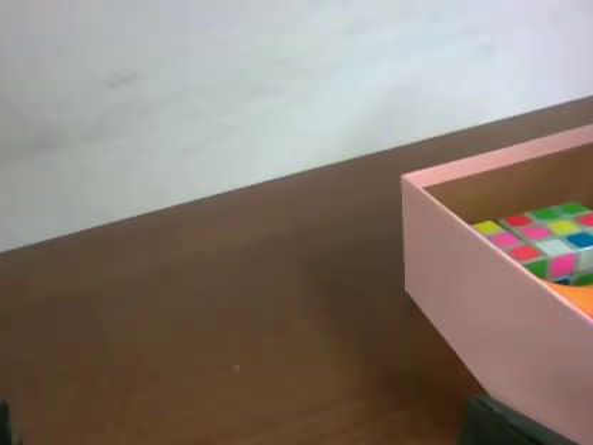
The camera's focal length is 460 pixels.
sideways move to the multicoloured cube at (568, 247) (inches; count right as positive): 8
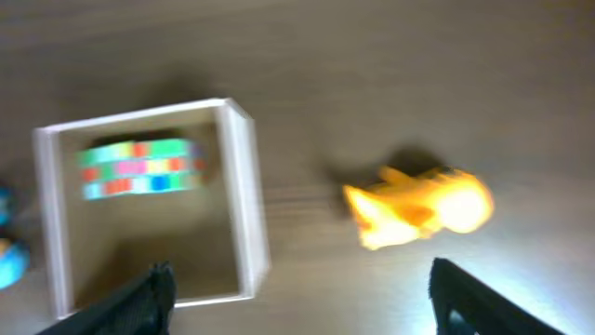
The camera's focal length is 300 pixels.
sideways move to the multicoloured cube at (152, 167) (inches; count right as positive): -6
